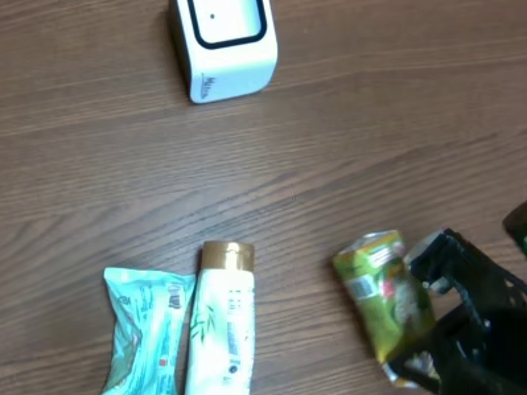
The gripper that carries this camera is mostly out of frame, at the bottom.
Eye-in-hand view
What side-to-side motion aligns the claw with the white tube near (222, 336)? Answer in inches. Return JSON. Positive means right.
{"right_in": 0.5}
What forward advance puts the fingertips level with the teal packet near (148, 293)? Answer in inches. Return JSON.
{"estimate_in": 9.7}
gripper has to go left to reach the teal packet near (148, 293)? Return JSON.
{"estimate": true}
